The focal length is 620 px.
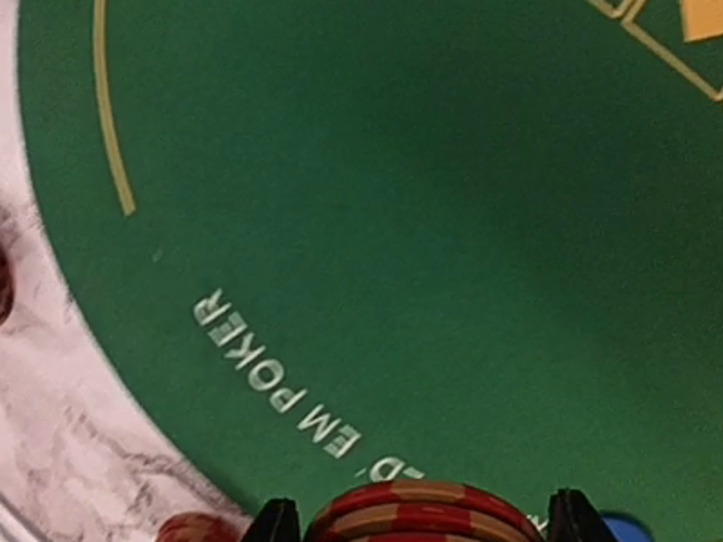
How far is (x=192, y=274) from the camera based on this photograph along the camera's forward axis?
20.4 cm

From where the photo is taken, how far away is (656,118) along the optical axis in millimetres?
182

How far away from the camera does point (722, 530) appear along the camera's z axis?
8.10 inches

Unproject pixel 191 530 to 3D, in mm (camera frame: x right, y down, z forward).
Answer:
(-64, 96, 213)

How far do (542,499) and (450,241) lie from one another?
9.9 cm

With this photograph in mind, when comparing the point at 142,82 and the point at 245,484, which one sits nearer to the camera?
the point at 142,82

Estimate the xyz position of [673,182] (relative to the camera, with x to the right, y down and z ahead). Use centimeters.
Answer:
(10.2, -2.8, 18.5)

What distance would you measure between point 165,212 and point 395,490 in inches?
5.67

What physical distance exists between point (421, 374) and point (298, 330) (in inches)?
1.68

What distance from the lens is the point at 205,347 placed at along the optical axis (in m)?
0.208

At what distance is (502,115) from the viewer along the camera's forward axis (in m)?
0.186

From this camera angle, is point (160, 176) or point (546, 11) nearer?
point (546, 11)

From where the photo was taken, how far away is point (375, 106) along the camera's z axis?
7.45 inches

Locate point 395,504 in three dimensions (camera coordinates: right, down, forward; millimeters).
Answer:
(4, 33, 84)

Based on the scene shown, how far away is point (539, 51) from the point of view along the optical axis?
7.15 inches

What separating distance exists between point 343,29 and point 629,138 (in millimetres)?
98

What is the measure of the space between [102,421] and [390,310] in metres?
0.118

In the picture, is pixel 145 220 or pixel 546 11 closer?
pixel 546 11

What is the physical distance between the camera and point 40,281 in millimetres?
213

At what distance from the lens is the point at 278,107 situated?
0.192 metres

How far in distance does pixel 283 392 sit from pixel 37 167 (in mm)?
119
